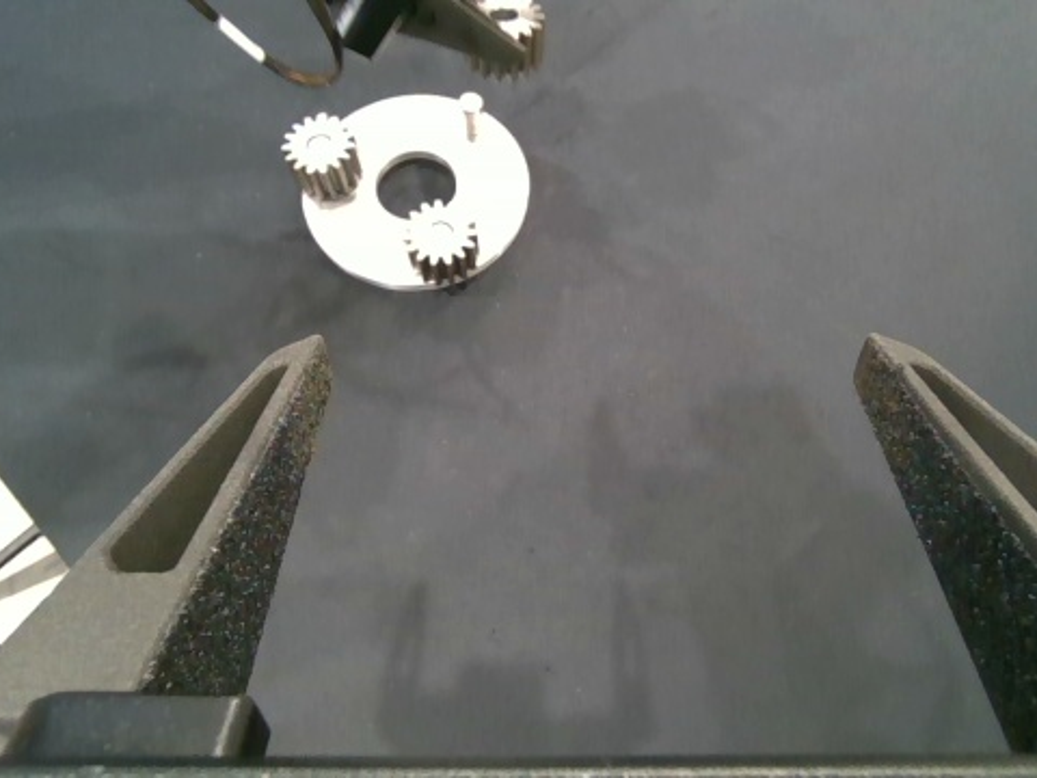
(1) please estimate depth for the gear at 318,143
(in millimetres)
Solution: Roughly 404 millimetres
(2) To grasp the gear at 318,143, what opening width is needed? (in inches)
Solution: Roughly 1.6 inches
